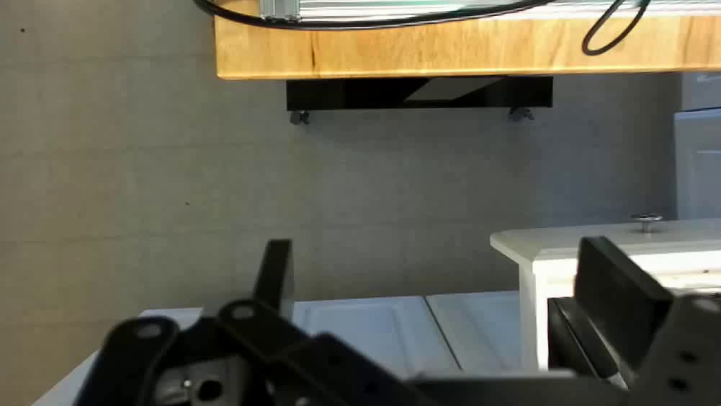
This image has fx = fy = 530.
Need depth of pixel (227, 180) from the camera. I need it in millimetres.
Looks like 1289 millimetres.
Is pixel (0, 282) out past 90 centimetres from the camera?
Yes
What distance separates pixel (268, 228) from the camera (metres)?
1.301 metres from the camera.
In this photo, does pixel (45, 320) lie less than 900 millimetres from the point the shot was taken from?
No
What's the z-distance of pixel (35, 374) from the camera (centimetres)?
Roughly 132.6 centimetres from the viewpoint.
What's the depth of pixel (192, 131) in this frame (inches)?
About 50.3 inches from the camera.
